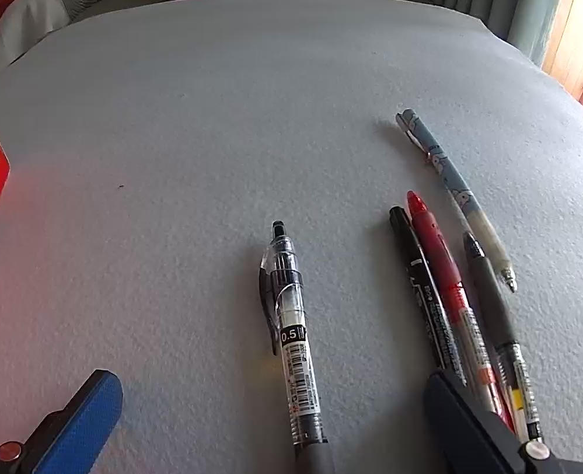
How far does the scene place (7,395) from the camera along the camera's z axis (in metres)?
0.094

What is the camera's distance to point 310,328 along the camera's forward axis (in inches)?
4.83

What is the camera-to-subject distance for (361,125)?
0.210 meters

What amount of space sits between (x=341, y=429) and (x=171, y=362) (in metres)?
0.061

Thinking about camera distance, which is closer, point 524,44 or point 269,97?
point 269,97

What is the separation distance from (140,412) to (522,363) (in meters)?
0.136

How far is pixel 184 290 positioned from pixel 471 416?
106 millimetres

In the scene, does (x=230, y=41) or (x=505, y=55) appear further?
(x=505, y=55)

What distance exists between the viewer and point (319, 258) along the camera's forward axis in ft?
0.468

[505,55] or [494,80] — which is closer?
[494,80]

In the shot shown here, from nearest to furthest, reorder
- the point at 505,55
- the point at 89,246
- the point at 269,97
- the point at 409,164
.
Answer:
the point at 89,246 → the point at 409,164 → the point at 269,97 → the point at 505,55

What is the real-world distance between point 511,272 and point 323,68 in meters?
0.212

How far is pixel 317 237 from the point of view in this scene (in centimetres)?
15.0

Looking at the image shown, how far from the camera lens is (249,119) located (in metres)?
0.209

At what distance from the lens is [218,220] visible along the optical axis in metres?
0.154

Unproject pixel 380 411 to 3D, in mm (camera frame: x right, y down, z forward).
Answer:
(30, 56, 104)

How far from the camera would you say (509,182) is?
0.613 ft

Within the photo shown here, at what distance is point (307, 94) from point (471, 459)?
0.226 m

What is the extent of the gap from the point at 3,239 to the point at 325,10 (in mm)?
441

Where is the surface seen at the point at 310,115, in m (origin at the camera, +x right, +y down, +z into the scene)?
(0.012, -0.075, 0.214)

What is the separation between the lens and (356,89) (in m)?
0.244

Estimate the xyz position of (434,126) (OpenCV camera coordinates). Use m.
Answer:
(0.095, -0.075, 0.219)

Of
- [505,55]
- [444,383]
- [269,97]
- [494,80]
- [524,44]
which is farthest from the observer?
[524,44]
